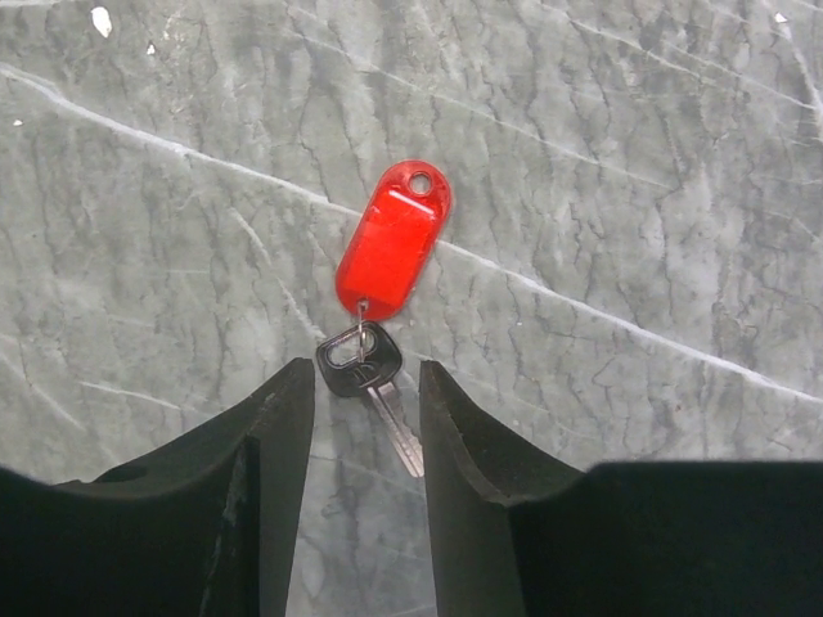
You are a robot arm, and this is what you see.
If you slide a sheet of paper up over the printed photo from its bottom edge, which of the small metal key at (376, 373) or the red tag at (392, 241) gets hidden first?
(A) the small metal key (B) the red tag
(A) the small metal key
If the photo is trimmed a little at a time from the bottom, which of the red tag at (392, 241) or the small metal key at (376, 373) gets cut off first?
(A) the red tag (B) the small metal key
(B) the small metal key
